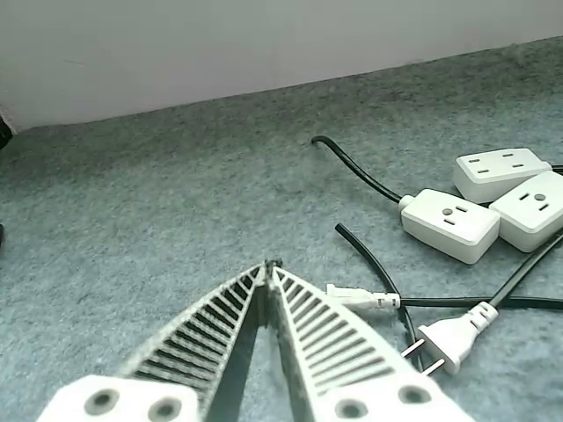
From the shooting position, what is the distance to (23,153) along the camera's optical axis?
496 mm

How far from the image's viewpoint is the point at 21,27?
43.8cm

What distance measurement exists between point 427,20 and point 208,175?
0.850 ft

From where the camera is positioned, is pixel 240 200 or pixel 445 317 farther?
pixel 240 200

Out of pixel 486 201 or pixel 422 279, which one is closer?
pixel 422 279

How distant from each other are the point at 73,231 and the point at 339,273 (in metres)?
0.241

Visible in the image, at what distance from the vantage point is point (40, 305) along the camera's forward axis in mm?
289

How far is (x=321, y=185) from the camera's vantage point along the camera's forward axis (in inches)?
12.14

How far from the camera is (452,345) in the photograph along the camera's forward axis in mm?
184

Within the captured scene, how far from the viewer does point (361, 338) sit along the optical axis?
96 mm

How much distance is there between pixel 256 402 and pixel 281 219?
13.0cm

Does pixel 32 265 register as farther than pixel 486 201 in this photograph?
Yes

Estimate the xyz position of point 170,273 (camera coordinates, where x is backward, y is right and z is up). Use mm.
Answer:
(-280, -78, -44)

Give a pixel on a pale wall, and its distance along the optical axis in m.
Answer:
(263,45), 0.421 m

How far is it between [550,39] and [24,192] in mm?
553

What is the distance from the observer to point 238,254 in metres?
0.277

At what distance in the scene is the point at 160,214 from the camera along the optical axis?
333 millimetres

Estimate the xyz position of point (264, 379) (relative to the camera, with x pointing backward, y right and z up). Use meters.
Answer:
(-0.205, -0.009, -0.087)
